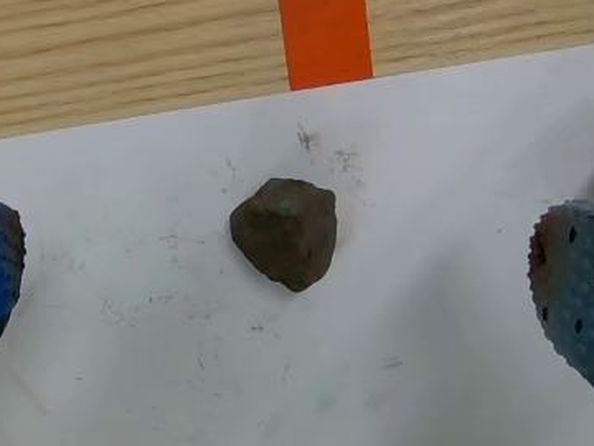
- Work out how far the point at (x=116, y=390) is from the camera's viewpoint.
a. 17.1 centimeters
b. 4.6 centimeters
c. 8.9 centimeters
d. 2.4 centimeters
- a
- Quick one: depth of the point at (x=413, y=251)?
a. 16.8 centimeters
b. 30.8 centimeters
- a
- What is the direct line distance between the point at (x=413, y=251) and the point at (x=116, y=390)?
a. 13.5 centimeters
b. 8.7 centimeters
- b
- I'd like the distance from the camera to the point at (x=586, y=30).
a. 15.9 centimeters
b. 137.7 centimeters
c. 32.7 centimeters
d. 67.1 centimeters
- a
